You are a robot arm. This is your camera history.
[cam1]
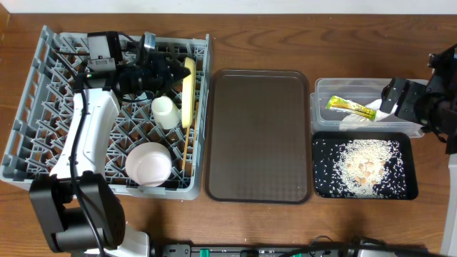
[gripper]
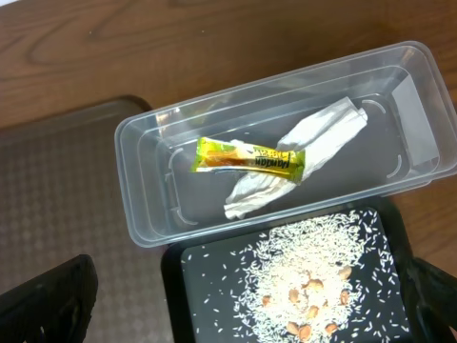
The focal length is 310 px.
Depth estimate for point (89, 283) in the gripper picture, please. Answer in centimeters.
9.5

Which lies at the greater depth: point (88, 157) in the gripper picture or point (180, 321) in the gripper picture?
point (88, 157) in the gripper picture

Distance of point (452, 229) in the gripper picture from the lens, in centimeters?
33.7

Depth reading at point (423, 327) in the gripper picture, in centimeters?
8.1

